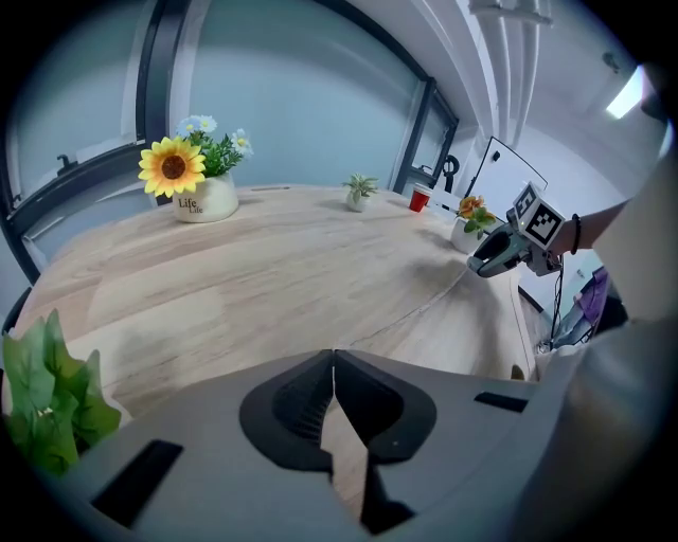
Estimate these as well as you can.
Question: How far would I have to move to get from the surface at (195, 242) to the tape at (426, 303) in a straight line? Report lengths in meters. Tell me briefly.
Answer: About 0.332 meters, straight-line.

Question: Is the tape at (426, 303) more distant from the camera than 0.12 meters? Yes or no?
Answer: yes

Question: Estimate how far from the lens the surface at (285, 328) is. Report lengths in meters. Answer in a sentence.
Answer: I'd estimate 0.130 meters.

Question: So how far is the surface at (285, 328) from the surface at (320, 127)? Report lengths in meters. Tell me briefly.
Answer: Just about 0.997 meters.

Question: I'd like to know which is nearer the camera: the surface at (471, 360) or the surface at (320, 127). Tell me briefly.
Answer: Looks like the surface at (471, 360).

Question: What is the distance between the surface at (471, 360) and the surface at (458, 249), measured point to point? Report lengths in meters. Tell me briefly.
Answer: Around 0.334 meters.

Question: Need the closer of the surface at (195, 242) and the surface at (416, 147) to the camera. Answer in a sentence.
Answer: The closer one is the surface at (195, 242).

